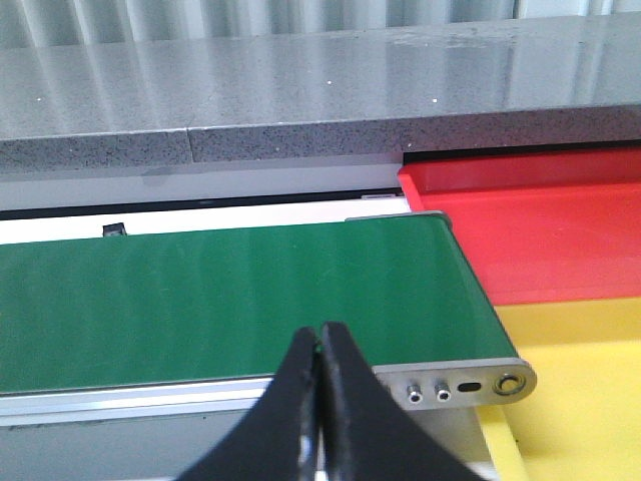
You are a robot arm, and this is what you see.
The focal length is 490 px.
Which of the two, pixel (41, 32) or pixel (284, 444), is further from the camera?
pixel (41, 32)
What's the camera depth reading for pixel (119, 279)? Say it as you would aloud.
thirty-two centimetres
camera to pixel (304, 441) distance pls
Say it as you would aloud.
seven centimetres
